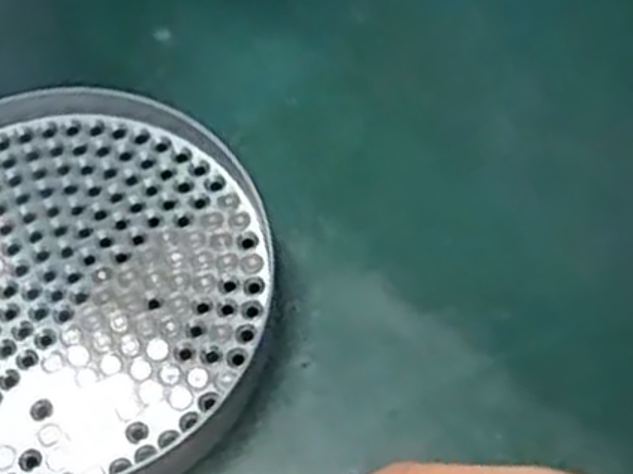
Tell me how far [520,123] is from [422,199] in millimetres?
36

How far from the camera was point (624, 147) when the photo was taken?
31.0 centimetres

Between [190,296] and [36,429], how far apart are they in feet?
0.168

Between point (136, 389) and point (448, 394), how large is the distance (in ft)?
0.255

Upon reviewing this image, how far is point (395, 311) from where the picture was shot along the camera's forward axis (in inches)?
11.42

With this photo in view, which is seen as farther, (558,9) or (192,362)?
(558,9)

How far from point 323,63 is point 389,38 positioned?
21mm

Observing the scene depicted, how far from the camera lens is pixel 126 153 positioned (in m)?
0.306

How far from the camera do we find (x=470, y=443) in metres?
0.270

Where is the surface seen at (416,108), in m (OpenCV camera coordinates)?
(0.028, -0.036, 0.317)

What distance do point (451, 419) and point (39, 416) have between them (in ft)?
0.333

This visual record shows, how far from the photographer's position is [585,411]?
27.1 cm

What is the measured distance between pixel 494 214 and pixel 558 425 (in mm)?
62

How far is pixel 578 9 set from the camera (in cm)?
33.0

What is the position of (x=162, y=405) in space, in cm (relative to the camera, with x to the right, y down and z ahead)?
(-3.8, 4.1, 26.8)

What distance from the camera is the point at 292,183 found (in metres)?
0.306

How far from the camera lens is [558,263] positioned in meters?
0.294

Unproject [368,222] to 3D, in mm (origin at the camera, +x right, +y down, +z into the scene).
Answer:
(14, -4, 301)

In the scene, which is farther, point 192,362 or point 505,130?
point 505,130

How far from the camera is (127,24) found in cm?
33.8
